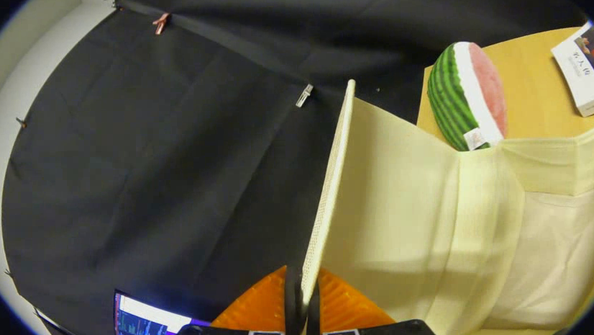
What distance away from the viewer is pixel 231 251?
78.6 cm

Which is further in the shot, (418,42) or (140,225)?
(140,225)

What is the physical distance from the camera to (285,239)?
33.90 inches

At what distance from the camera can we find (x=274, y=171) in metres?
0.888

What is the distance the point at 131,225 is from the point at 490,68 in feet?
3.731

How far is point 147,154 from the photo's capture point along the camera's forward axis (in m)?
0.739

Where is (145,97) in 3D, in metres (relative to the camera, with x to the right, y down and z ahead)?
(-0.603, -0.320, 0.762)

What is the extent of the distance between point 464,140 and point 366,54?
1.794ft

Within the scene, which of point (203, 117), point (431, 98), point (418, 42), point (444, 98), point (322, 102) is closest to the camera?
point (444, 98)

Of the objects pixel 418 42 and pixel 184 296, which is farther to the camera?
pixel 184 296

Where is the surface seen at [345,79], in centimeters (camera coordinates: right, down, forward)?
(19.5, -41.0, 88.6)

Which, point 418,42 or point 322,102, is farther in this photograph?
point 322,102

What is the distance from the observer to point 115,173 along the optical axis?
2.245 ft

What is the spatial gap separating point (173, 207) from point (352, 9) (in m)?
0.957

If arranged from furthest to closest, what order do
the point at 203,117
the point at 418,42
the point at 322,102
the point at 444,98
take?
the point at 322,102 → the point at 203,117 → the point at 418,42 → the point at 444,98

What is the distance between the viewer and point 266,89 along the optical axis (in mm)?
915

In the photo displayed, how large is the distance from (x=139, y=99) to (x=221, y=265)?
0.799 m

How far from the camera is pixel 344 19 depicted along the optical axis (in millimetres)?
611

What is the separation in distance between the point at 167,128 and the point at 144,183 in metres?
0.245

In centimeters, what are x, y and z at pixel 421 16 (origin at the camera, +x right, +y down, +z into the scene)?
(35.2, -50.3, 47.4)

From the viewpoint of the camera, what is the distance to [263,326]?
0.239 feet

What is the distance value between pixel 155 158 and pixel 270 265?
0.623 meters

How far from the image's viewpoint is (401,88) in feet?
2.658
